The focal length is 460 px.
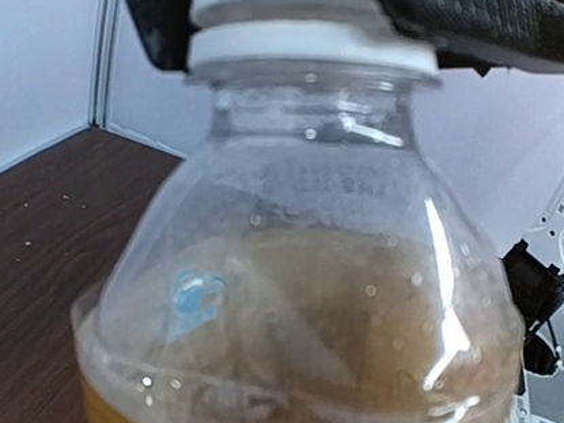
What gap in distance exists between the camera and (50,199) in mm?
583

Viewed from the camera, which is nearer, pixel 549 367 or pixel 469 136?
pixel 549 367

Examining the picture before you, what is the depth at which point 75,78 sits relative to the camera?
2.475ft

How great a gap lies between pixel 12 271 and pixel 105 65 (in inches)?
19.10

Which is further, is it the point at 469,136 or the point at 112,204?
the point at 469,136

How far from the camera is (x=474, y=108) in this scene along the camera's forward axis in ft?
2.118

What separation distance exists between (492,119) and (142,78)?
0.606 m

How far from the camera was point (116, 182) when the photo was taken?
2.162 feet

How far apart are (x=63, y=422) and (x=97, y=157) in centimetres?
48.2

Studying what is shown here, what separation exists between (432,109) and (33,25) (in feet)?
2.076

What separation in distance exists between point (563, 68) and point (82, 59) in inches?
33.21

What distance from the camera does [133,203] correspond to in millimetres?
622

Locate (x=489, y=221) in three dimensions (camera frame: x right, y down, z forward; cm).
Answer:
(34.6, 1.2, 71.0)

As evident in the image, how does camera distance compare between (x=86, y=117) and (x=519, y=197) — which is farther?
(x=86, y=117)

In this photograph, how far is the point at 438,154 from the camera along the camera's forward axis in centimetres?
69.6

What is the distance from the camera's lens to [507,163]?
662mm

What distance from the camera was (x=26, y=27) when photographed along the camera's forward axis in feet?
1.933

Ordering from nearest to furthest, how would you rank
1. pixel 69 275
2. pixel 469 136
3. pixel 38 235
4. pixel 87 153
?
pixel 69 275, pixel 38 235, pixel 469 136, pixel 87 153

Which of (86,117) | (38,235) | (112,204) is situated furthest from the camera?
(86,117)

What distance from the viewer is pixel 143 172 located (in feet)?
2.299

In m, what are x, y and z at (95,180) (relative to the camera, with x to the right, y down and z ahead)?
(-0.280, -0.050, 0.652)

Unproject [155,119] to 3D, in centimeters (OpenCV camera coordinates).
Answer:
(-23.4, -17.3, 81.8)

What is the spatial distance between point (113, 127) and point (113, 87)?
0.077 meters
